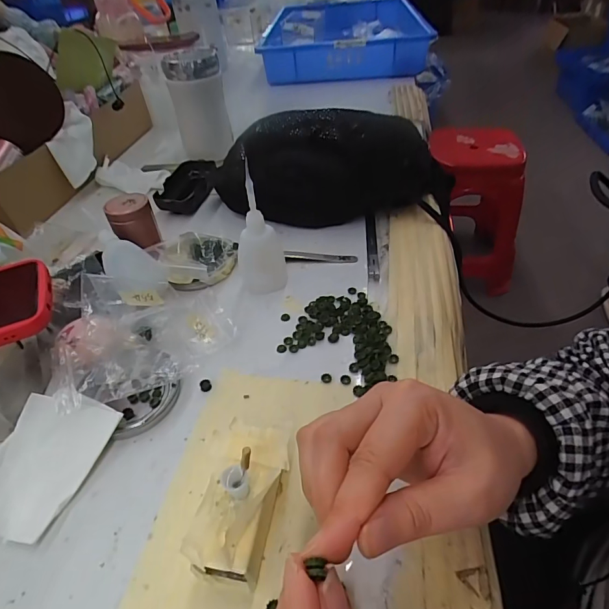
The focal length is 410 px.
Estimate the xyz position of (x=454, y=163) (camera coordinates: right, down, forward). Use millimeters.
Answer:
(470, -442, 1278)

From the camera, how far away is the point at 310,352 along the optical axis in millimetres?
343

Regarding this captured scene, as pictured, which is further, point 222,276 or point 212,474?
point 222,276

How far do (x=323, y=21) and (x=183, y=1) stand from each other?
0.395 m

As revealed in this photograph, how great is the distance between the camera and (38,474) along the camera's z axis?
0.272 metres

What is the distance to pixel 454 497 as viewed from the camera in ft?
0.563

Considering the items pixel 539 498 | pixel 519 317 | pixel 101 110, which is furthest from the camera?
pixel 519 317

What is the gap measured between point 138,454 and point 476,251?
1888mm

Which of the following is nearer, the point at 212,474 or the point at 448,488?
the point at 448,488

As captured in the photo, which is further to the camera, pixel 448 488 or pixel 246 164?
pixel 246 164

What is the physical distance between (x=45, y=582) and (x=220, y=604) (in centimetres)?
10.3

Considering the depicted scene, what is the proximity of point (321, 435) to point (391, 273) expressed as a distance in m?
0.252

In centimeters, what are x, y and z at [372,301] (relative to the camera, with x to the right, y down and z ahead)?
(6.4, -0.3, 38.1)

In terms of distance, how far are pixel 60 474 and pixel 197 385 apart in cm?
10.5

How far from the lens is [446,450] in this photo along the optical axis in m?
0.187

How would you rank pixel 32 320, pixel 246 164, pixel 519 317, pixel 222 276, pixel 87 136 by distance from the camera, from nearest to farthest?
pixel 32 320 → pixel 246 164 → pixel 222 276 → pixel 87 136 → pixel 519 317

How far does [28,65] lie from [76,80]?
174 mm

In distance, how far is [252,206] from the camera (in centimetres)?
35.1

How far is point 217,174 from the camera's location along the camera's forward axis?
1.653 ft

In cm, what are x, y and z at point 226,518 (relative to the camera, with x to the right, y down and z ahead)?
(-4.2, 11.6, 22.1)

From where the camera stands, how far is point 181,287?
16.06 inches

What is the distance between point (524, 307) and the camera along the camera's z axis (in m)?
1.508

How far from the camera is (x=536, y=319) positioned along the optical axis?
151.5 centimetres
